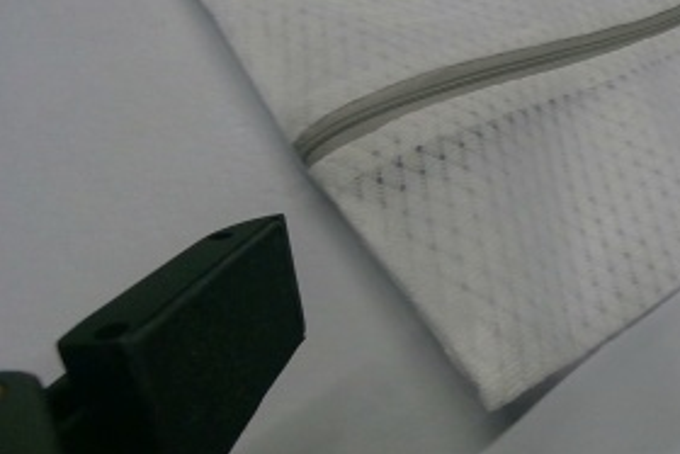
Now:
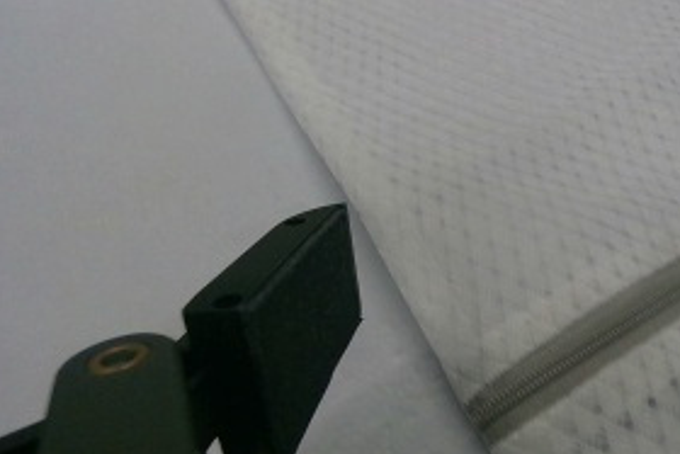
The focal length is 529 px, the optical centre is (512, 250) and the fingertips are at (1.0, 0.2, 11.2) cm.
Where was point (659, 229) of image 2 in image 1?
[464, 38]
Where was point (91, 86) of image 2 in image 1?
out of view
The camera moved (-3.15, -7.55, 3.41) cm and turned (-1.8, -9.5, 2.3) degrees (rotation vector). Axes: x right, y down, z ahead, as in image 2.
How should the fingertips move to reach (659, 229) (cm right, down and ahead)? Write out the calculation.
Same point in image 1: (464, 38)
Lens distortion: small
With the camera's turn undone = (464, 38) rotated by (1.8, 9.5, -2.3) degrees = (543, 19)
Parallax in y = 19 − 229 = -210 px
Pixels from centre = 19 − 250 = -231 px
Depth = (focal length × move down − pixels from centre × move ahead) ÷ parallax = (529 × (-7.55) − (-231) × 3.41) ÷ (-210) = (-3993.95 − (-787.71)) ÷ (-210) = -3206.24 ÷ (-210) = 15.3 cm
Right of the camera = (x − centre x) × depth ÷ focal length = (659 − 512) × 15.3 ÷ 529 = 4.3 cm
Down from the camera = (y − centre y) × depth ÷ focal length = (229 − 250) × 15.3 ÷ 529 = -0.6 cm
From the fingertips = (right, down, depth) − fingertips = (4.3, -0.6, 15.3) − (1.0, 0.2, 11.2) = (3.3, -0.8, 4.1) cm
Between the fingers? no
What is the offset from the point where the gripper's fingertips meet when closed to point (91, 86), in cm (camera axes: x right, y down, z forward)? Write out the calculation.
Same point in image 1: out of view, so can't triangulate
Depth ≈ 17.6 cm
Right of the camera ≈ -14.2 cm
Down from the camera ≈ -5.5 cm
From the fingertips = (right, down, depth) − fingertips = (-14.2, -5.5, 17.6) − (1.0, 0.2, 11.2) = (-15.2, -5.7, 6.4) cm
Between the fingers? no
